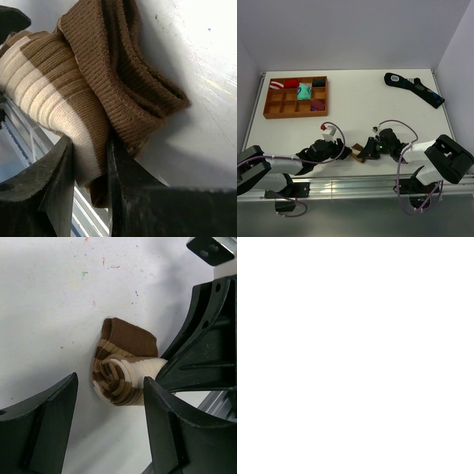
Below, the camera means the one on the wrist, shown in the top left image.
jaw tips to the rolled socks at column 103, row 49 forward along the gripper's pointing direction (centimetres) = 0.7
